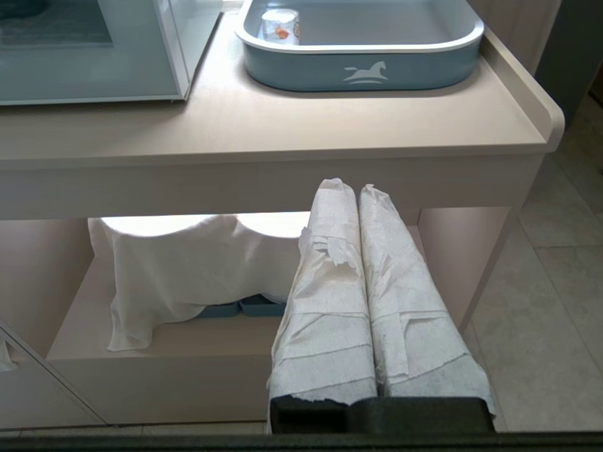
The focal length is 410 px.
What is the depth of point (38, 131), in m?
0.480
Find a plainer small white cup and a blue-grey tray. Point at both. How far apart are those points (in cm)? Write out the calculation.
Plainer small white cup: pixel (279, 24), depth: about 54.6 cm
Blue-grey tray: pixel (360, 66), depth: about 51.2 cm
Offset across the image: about 12.6 cm
Depth offset = 54.6 - 51.2 = 3.4 cm
Distance = sqrt(offset across the image^2 + depth offset^2) = sqrt(12.6^2 + 3.4^2) = 13.1 cm
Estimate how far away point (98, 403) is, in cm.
96.0
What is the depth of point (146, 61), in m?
0.468
